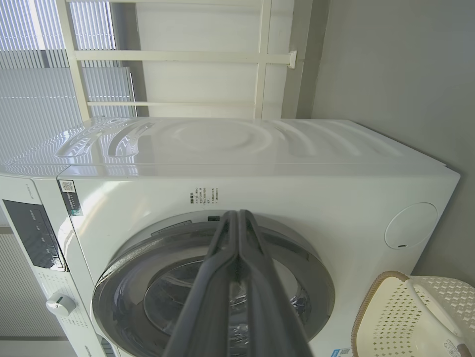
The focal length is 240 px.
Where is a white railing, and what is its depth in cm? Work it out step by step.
Position in the image: (262, 58)
Edge pixels: (68, 60), (295, 60)
Apparent size = 295 − 68 = 227 px
Physical size ≈ 88.5 cm
Depth = focal length × physical size / apparent size = 240 × 88.5 / 227 = 93.6 cm
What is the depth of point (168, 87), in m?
1.070
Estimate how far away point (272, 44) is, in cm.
101.9
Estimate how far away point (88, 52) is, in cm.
89.3
